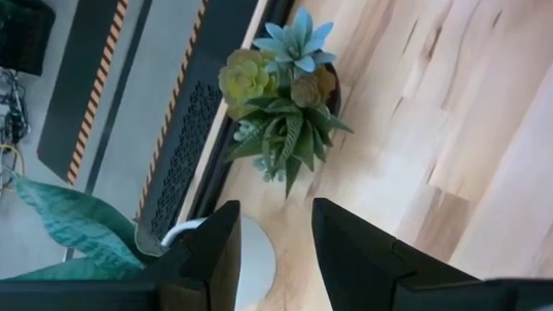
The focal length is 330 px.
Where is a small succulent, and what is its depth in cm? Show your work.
Location: (295, 43)
Endpoints: (274, 55), (331, 28)
Apparent size = √((331 − 274)² + (55 − 28)²) = 63 px
Physical size ≈ 4.6 cm
Distance from the camera = focal length × physical size / apparent size = 330 × 4.6 / 63 = 24.1 cm
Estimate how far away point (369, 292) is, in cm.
6.7
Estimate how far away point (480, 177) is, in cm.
25.8
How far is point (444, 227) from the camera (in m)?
0.268
